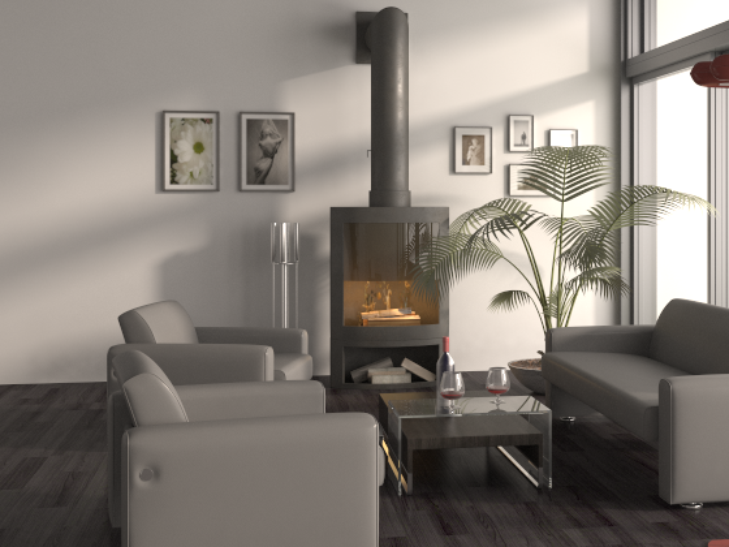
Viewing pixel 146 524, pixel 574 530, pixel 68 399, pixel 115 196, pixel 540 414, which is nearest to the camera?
pixel 146 524

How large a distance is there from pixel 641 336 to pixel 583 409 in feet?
1.77

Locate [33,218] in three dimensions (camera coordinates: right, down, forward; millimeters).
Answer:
(-2304, -396, 8351)

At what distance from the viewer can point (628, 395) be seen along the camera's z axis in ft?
16.6

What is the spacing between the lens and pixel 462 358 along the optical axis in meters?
8.70

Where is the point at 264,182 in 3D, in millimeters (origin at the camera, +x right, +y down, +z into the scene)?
(-717, -660, 8467)

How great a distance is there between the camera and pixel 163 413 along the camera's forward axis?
3.94 metres

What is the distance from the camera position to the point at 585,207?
8.71 m

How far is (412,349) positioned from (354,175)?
1.35 meters

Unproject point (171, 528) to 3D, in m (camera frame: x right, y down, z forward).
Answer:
(-0.61, 0.81, 3.81)

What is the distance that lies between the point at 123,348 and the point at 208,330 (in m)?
0.82

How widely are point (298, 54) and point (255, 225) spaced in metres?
1.29

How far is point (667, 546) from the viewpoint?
423 centimetres

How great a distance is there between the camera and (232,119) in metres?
8.43

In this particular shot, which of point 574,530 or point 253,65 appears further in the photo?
point 253,65

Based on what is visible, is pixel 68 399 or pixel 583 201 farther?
pixel 583 201

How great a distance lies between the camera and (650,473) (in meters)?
5.36

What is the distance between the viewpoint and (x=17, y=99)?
8.29 meters

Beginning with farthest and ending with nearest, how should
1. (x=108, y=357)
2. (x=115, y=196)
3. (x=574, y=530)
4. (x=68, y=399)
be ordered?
(x=115, y=196), (x=68, y=399), (x=108, y=357), (x=574, y=530)

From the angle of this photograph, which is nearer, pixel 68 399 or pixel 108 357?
pixel 108 357

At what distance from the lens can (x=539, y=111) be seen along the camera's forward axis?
8633mm

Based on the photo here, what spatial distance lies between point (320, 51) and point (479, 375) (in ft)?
8.68

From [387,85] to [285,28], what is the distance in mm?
1046
